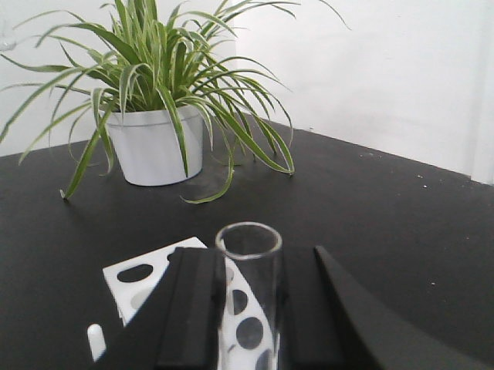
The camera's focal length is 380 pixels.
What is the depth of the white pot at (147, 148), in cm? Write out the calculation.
Physical size ≈ 14.7 cm
Edge pixels: (115, 151), (203, 143)
Apparent size = sqrt((203 - 115)^2 + (151 - 143)^2) = 88 px
Distance = focal length * physical size / apparent size = 380 * 14.7 / 88 = 63.5 cm
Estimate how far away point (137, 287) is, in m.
0.237
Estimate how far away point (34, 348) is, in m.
0.319
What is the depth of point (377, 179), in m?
0.604
